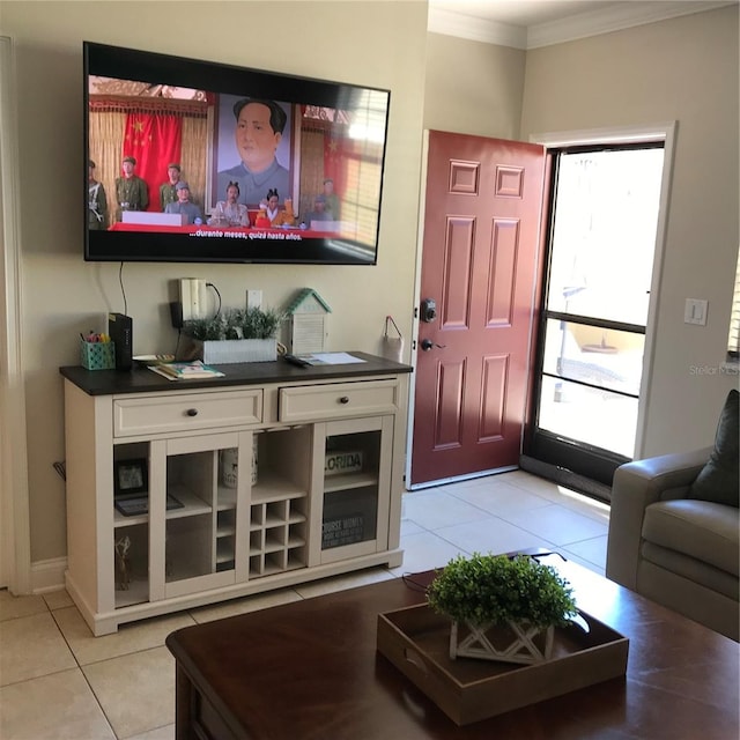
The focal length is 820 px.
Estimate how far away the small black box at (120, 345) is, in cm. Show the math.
Endpoints: (120, 313), (120, 371)
Physical size: about 20.7 cm
Apparent size = 371 - 313 = 58 px
Distance from the camera = focal length * physical size / apparent size = 820 * 20.7 / 58 = 292.7 cm
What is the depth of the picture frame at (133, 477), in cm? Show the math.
Endpoints: (131, 459), (131, 494)
Physical size: about 12.7 cm
Apparent size = 494 - 459 = 35 px
Distance from the camera = focal length * physical size / apparent size = 820 * 12.7 / 35 = 297.5 cm
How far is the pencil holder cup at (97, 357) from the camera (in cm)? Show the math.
Endpoints: (80, 355), (114, 355)
Physical size: about 12.0 cm
Apparent size = 114 - 80 = 34 px
Distance from the camera = focal length * physical size / apparent size = 820 * 12.0 / 34 = 289.4 cm
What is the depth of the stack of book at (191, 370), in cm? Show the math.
Endpoints: (154, 372), (222, 373)
Physical size: about 24.6 cm
Apparent size = sqrt((222 - 154)^2 + (373 - 372)^2) = 68 px
Distance from the camera = focal length * physical size / apparent size = 820 * 24.6 / 68 = 296.6 cm
